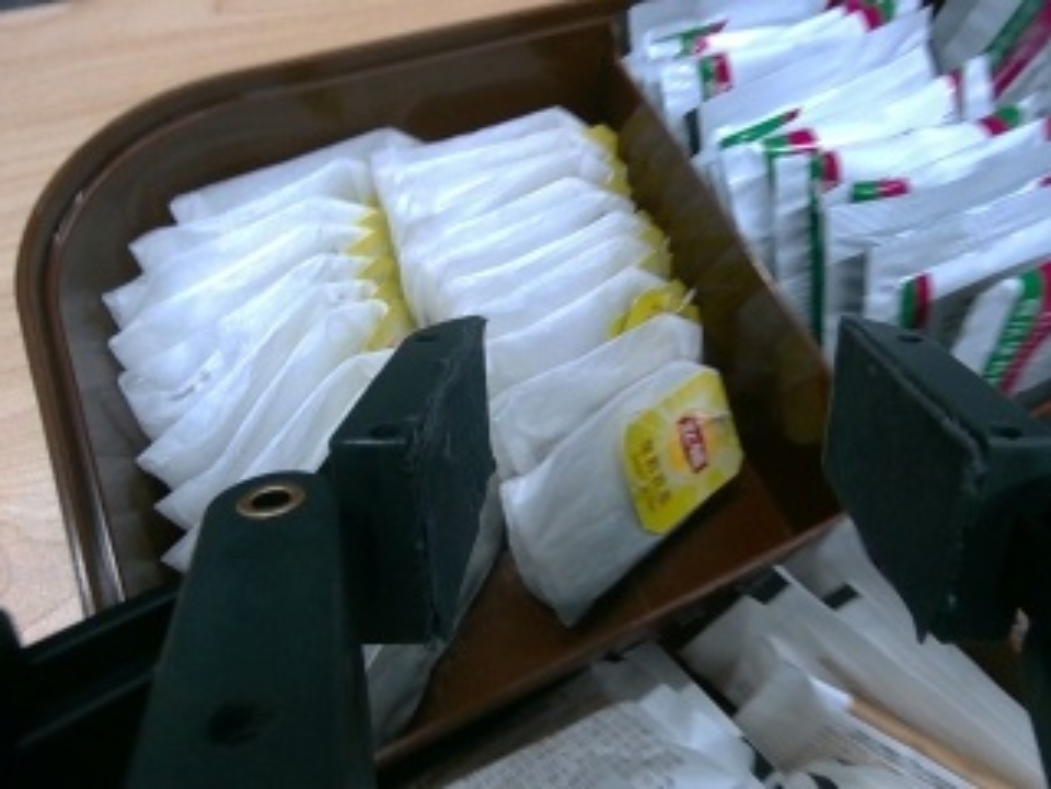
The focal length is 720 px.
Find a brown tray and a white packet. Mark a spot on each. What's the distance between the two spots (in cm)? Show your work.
Brown tray: at (438, 83), depth ~ 16.2 cm
White packet: at (589, 521), depth ~ 14.4 cm
Offset in the image plane ~ 10.2 cm
Depth offset = 16.2 - 14.4 = 1.8 cm
Total distance = sqrt(offset in the image plane**2 + depth offset**2) = sqrt(10.2**2 + 1.8**2) = 10.4 cm
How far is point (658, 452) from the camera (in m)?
0.152
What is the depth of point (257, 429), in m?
0.130
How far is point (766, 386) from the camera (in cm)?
16.0
